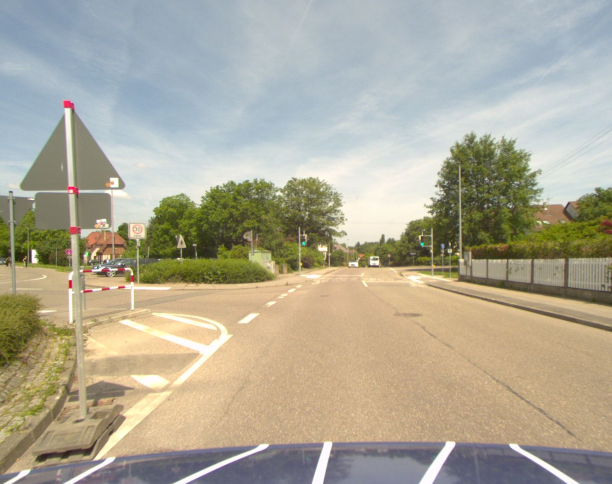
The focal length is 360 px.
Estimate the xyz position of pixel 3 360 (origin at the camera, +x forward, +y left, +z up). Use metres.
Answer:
(4.68, 3.74, -1.48)

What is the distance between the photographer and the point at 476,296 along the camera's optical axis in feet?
50.1

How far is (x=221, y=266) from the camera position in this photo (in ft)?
71.0

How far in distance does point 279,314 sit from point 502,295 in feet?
34.0

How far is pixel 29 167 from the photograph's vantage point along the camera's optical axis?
3.31 meters

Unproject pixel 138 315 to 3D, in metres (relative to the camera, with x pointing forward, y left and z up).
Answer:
(10.79, 4.86, -2.15)

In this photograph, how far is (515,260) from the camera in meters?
16.4

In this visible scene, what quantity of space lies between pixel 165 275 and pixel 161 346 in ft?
47.4

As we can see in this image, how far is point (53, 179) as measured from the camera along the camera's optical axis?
10.7 feet

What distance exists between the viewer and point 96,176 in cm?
340

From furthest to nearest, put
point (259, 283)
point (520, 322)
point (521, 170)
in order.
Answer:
point (521, 170), point (259, 283), point (520, 322)

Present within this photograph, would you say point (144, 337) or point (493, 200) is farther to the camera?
point (493, 200)

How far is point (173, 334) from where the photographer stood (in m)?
8.63

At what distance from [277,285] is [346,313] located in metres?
11.2

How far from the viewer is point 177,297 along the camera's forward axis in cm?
1640

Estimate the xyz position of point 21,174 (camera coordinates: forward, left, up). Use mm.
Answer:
(3282, 2404, 559)

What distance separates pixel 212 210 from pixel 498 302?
58.4 m

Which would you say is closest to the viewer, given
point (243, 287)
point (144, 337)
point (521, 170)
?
point (144, 337)

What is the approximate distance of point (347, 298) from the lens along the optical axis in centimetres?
1557

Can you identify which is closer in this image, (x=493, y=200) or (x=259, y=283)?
(x=259, y=283)

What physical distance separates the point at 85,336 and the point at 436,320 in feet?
28.4

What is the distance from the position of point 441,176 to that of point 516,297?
3001 centimetres
